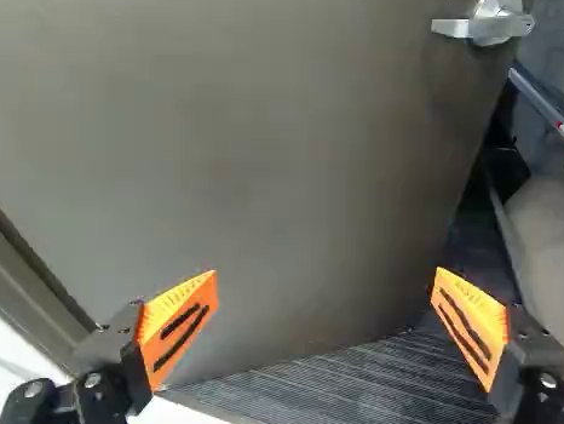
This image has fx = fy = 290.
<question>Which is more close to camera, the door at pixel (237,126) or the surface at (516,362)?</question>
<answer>The surface at (516,362)</answer>
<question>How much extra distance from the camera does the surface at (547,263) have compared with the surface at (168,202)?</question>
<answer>Around 44.6 centimeters</answer>
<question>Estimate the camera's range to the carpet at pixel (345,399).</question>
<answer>Around 90.3 centimeters</answer>
